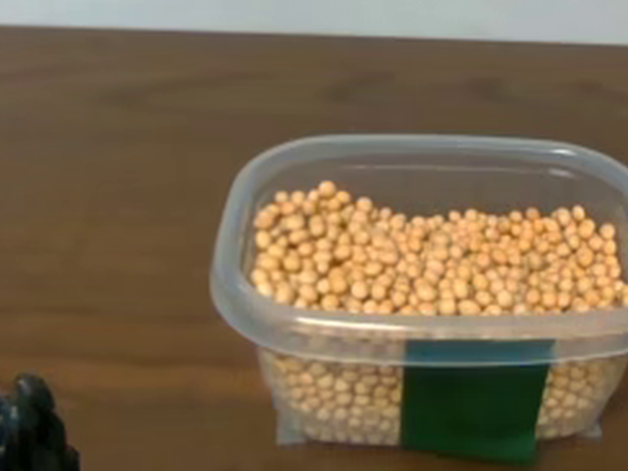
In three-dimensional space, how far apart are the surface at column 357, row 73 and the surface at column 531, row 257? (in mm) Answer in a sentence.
The segment joining the surface at column 357, row 73 and the surface at column 531, row 257 has a length of 283 mm.

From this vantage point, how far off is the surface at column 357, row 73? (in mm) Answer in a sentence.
The camera is separated from the surface at column 357, row 73 by 557 mm.

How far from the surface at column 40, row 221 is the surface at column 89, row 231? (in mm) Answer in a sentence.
A string stretched from the surface at column 89, row 231 to the surface at column 40, row 221 would measure 26 mm.

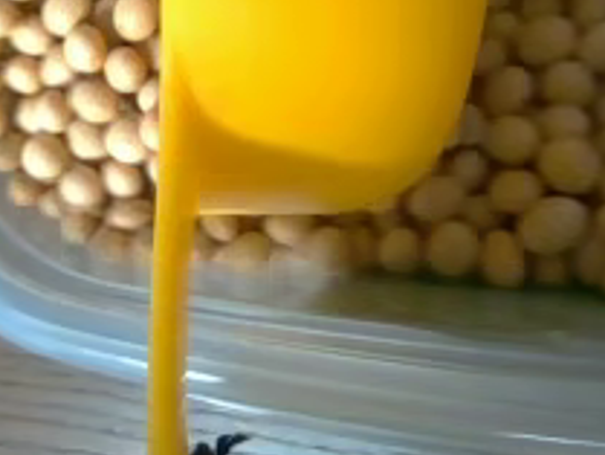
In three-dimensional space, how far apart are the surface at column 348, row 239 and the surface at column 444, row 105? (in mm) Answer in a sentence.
The segment joining the surface at column 348, row 239 and the surface at column 444, row 105 has a length of 34 mm.

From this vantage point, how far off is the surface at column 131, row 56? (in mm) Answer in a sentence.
The camera is separated from the surface at column 131, row 56 by 118 mm.

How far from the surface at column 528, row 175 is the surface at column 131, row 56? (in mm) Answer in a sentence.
A string stretched from the surface at column 131, row 56 to the surface at column 528, row 175 would measure 53 mm.

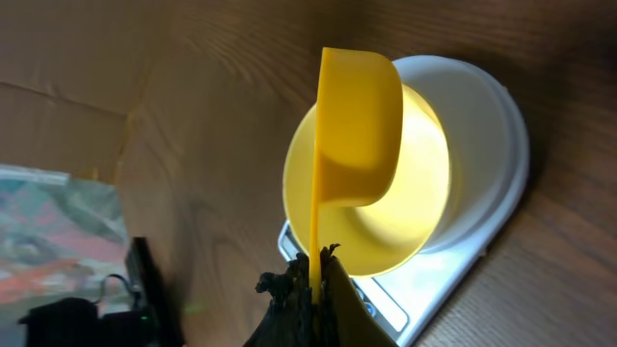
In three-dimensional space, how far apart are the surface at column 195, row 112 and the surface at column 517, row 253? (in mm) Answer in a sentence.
The segment joining the surface at column 195, row 112 and the surface at column 517, row 253 has a length of 526 mm.

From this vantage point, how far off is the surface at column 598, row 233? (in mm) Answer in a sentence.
The camera is separated from the surface at column 598, row 233 by 166 mm.

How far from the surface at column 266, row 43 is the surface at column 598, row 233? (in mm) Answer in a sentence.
A string stretched from the surface at column 598, row 233 to the surface at column 266, row 43 would measure 404 mm.

